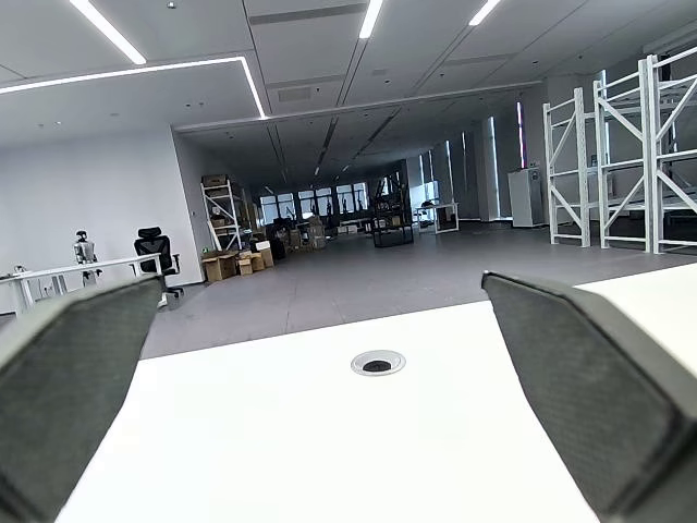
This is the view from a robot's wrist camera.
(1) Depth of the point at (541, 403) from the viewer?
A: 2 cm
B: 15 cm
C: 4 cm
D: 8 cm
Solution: D
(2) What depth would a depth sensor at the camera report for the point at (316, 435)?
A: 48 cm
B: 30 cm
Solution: B
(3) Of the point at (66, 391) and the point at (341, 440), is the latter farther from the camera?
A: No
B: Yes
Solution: B
